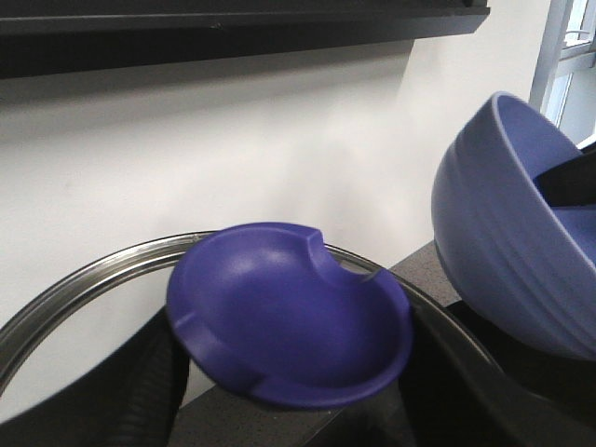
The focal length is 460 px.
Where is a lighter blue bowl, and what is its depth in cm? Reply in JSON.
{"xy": [503, 242], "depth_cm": 18.4}
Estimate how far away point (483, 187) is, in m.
0.19
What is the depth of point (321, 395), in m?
0.09
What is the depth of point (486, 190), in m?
0.19
